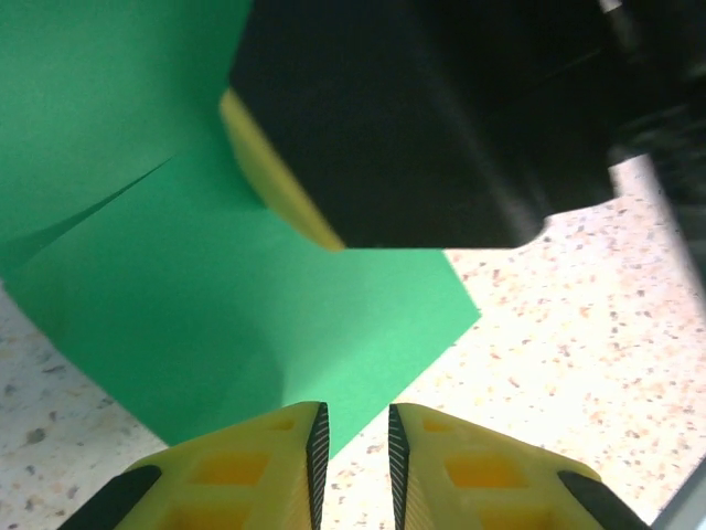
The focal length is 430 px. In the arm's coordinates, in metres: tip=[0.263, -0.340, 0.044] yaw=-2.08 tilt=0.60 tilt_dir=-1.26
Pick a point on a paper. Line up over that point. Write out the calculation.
Paper: pixel (222, 332)
Where the gripper would land: (312, 380)
Gap right in the picture ≈ -0.025 m
Gap up in the picture ≈ 0.016 m
Picture right, in the arm's axes = (cos(yaw), sin(yaw)) = (cos(-2.08), sin(-2.08)) = (-0.487, -0.873)
Picture up, in the arm's axes = (-sin(yaw), cos(yaw)) = (0.873, -0.487)
Move = gap right * picture right + gap up * picture up = -0.025 * (-0.487, -0.873) + 0.016 * (0.873, -0.487) = (0.026, 0.014) m
New position = tip + move = (0.263, -0.340) + (0.026, 0.014) = (0.289, -0.326) m
Distance to move = sqrt(0.026^2 + 0.014^2) = 0.030 m
Lined up to begin with (within 0.02 m)? 0.030 >= 0.02, so no
